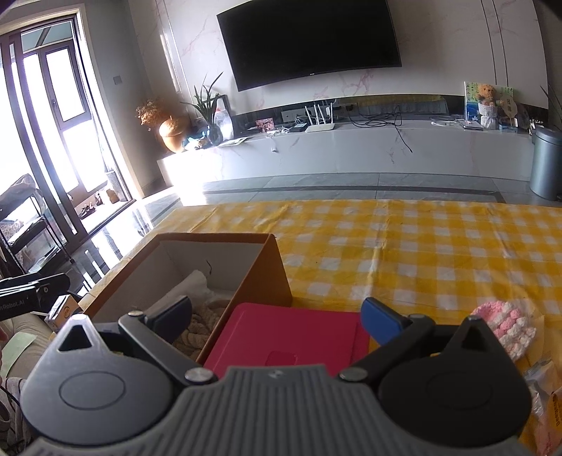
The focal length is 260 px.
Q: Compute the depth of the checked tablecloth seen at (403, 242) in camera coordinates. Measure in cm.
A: 39.8
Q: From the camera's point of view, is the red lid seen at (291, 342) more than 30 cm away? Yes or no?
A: No.
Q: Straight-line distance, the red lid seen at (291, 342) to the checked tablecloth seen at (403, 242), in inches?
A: 11.9
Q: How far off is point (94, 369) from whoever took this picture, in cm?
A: 4.5
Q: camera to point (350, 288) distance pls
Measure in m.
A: 0.355
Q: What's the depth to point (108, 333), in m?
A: 0.072
